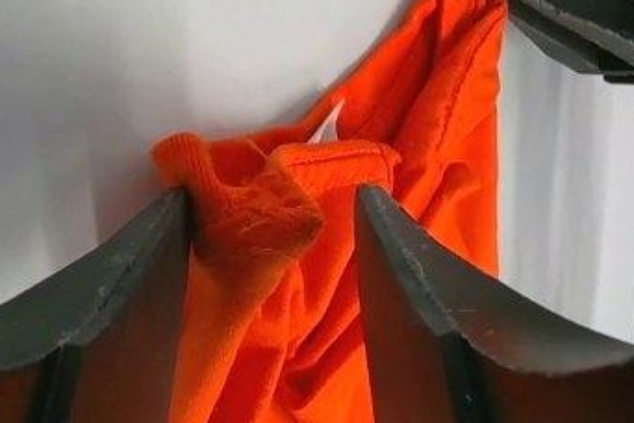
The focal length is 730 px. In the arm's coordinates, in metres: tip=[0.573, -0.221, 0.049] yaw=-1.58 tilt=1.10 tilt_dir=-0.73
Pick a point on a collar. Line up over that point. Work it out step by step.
Collar: at (256, 195)
Where the gripper would land: (266, 194)
Gap right in the image ≈ 0.002 m
Gap up in the image ≈ -0.002 m
Image right, in the arm's axes = (cos(yaw), sin(yaw)) = (cos(-1.58), sin(-1.58)) = (-0.009, -1.000)
Image up, in the arm's axes = (-sin(yaw), cos(yaw)) = (1.000, -0.009)
Move = gap right × image right + gap up × image up = 0.002 × (-0.009, -1.000) + (-0.002) × (1.000, -0.009) = (-0.002, -0.002) m
Goal = tip + move = (0.573, -0.221) + (-0.002, -0.002) = (0.571, -0.223) m
Distance to move = √((-0.002)² + (-0.002)²) = 0.003 m
Lined up before moving (within 0.02 m)? 0.003 < 0.02, so yes
